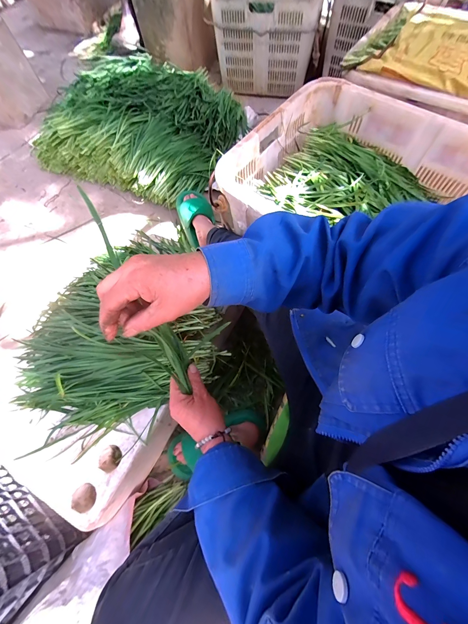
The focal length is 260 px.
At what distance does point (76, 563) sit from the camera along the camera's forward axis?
1.698 ft

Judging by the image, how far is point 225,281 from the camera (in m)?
0.264

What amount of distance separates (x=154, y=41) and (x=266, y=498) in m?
1.726

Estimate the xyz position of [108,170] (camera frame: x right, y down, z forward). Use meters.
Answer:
(-0.467, -0.527, 0.965)

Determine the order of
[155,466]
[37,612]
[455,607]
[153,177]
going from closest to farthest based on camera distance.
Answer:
[455,607]
[37,612]
[155,466]
[153,177]

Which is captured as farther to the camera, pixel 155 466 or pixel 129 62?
pixel 129 62

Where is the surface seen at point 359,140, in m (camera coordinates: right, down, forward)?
(0.361, -0.496, 0.745)

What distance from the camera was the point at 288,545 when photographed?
10.58 inches

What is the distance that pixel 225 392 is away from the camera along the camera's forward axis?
709 millimetres

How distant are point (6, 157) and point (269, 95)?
1.236m

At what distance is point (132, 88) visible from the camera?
0.962 m

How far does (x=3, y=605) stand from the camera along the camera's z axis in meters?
0.435

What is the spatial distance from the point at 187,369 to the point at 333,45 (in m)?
1.415

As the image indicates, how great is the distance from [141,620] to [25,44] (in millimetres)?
2429

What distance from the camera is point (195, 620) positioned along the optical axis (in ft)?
1.006

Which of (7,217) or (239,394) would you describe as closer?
(239,394)

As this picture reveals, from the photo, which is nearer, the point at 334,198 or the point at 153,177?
the point at 334,198

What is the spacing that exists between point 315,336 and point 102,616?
0.465 metres

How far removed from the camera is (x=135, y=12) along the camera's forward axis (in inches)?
43.23

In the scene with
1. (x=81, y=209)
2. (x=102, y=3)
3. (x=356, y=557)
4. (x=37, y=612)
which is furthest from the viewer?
(x=102, y=3)

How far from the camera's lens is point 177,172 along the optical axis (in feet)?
3.104

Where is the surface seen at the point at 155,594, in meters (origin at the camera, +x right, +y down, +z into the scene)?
(-0.094, 0.338, 0.310)

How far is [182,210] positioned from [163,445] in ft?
2.348
